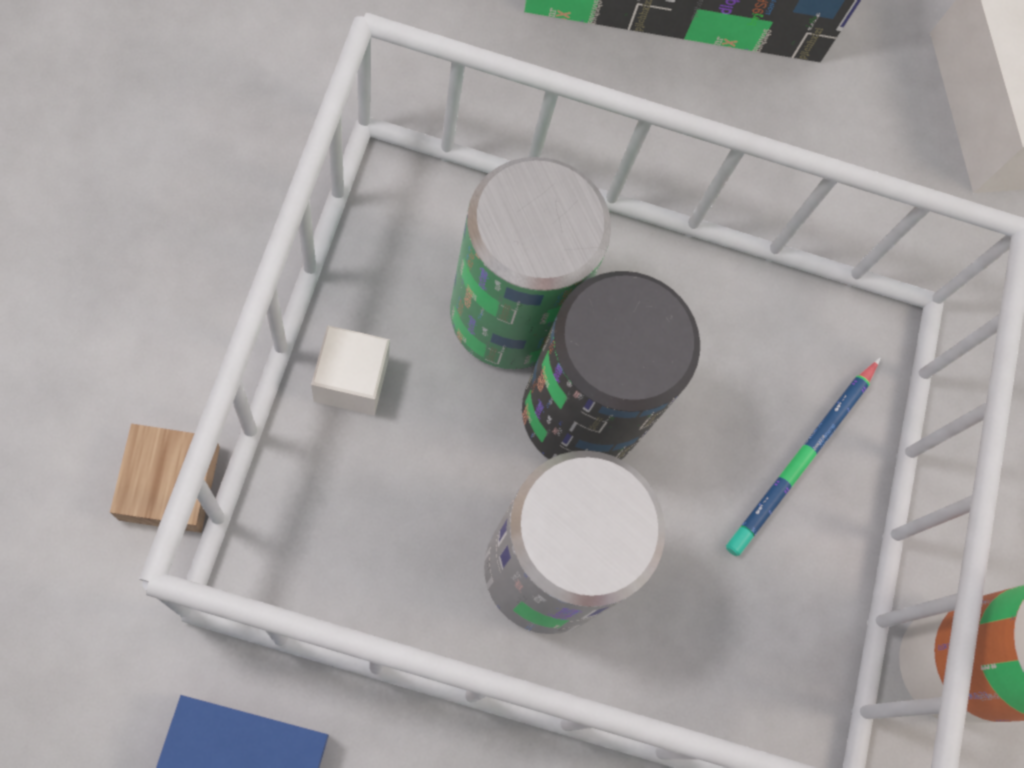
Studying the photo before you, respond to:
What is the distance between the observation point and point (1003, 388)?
54.7cm

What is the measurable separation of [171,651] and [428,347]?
0.202m

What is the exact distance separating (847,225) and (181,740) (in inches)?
17.95

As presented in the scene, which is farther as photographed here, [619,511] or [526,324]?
[526,324]

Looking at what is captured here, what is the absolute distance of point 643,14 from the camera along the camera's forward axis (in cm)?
69.4

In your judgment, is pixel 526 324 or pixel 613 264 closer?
pixel 526 324

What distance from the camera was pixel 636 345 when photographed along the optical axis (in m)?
0.517

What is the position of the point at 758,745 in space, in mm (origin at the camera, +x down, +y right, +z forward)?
(182, 124, 592)

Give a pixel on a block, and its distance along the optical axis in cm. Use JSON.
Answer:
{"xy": [154, 476], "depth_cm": 57.6}

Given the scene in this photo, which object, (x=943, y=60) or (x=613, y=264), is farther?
(x=943, y=60)

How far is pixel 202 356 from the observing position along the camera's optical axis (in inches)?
24.35

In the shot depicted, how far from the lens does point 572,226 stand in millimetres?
531

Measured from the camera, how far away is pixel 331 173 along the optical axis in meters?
0.617

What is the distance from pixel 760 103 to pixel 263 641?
1.379 feet

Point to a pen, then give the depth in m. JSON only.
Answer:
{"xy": [800, 461], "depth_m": 0.631}

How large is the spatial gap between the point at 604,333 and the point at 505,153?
0.198 meters

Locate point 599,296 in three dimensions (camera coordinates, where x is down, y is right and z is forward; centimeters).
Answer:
(-3.9, 3.9, 52.2)

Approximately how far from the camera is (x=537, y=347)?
1.977 feet

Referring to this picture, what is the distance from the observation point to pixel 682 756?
0.527 m
